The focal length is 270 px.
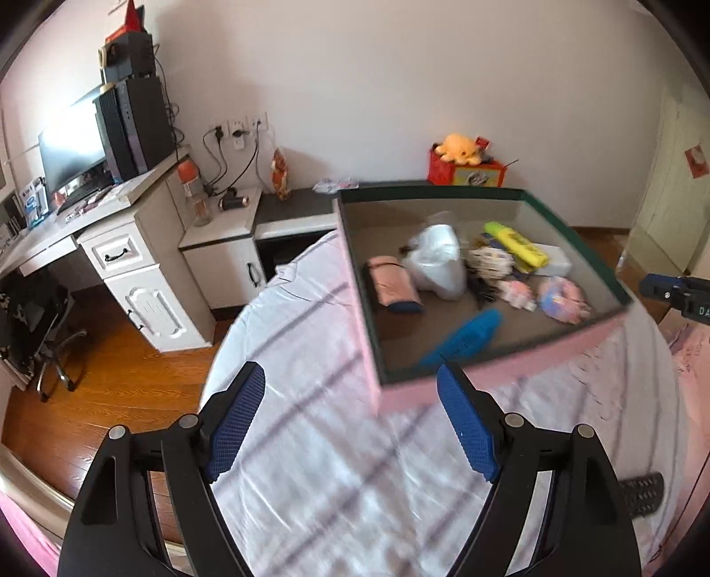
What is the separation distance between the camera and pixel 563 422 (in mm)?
151

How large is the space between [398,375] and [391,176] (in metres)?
1.257

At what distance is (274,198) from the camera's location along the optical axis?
3.700 ft

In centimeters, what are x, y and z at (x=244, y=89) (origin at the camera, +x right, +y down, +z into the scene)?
(-42.7, -82.5, 82.8)

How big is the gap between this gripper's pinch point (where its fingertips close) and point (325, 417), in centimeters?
7.1

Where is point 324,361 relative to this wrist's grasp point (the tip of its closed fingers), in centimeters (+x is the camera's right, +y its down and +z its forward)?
(-1.9, 1.9, 7.9)

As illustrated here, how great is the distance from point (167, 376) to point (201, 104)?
1.170 metres

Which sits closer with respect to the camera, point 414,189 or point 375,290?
point 375,290

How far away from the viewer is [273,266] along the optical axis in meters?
1.052

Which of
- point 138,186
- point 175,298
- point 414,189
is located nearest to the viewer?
point 414,189

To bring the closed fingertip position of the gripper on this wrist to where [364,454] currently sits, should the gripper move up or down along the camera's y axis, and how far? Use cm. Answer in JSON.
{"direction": "down", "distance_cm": 7.1}

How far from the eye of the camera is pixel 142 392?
2.909 feet

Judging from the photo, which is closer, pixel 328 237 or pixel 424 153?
pixel 328 237

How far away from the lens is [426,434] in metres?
0.164

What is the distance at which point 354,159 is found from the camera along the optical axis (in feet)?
3.752

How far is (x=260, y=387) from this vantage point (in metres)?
0.106

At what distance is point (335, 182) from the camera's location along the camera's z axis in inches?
45.99

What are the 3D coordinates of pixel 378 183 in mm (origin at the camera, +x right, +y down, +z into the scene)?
(139, -508, 1209)

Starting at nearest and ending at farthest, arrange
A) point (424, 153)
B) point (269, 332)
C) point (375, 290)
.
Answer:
point (375, 290) < point (269, 332) < point (424, 153)

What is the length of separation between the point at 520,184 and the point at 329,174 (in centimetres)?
115.3

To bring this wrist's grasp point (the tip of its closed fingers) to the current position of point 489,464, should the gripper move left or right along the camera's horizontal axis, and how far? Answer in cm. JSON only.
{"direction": "right", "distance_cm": 4.0}

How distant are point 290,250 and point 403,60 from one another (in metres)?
0.961

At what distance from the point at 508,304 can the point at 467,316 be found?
0.052 m

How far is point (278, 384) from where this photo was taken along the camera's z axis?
0.639ft

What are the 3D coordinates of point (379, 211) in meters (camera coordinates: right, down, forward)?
(0.037, -0.099, 0.324)

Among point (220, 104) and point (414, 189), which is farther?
point (220, 104)

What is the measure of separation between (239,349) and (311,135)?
109.3 centimetres
